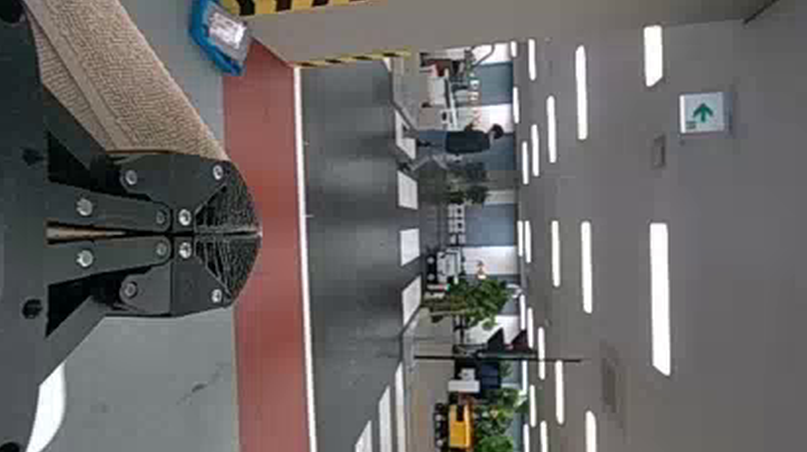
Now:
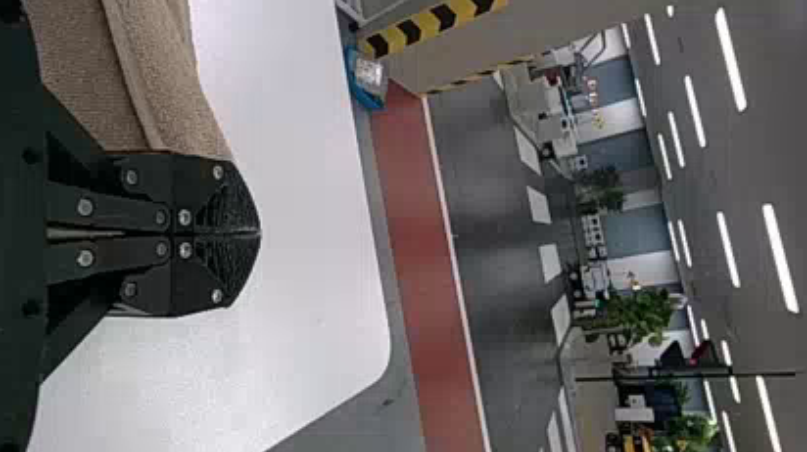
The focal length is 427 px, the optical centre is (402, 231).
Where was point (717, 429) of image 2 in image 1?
[525, 399]
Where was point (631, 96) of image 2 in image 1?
[508, 102]
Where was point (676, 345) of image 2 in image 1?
[501, 332]
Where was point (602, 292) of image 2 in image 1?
[452, 278]
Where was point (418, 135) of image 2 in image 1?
[283, 106]
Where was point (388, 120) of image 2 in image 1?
[247, 85]
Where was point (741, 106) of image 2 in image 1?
[582, 136]
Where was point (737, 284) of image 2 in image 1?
[557, 284]
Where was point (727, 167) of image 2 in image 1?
[566, 184]
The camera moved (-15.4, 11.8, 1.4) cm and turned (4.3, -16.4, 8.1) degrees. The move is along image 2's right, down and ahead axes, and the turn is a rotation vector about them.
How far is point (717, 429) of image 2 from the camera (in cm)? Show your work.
Same point in image 1: (525, 399)
Lens distortion: small
Corrected for the turn = (525, 399) rotated by (-4.3, 16.4, -8.1) degrees = (712, 434)
Shift in x = 712 − 717 = -5 px, too small to triangulate
Estimated depth ≈ 1047.6 cm
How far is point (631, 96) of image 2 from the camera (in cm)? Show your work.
Same point in image 1: (508, 102)
Lens distortion: small
Corrected for the turn = (508, 102) rotated by (-4.3, 16.4, -8.1) degrees = (627, 100)
Shift in x = 627 − 631 = -4 px, too small to triangulate
Estimated depth ≈ 1256.9 cm
